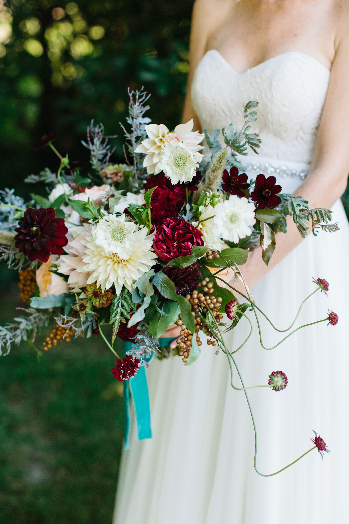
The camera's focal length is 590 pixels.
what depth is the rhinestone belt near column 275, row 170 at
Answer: It's 4.4 feet away.
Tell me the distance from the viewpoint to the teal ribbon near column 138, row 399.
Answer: About 3.9 feet.
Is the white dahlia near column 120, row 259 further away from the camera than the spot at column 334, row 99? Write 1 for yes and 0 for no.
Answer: 0
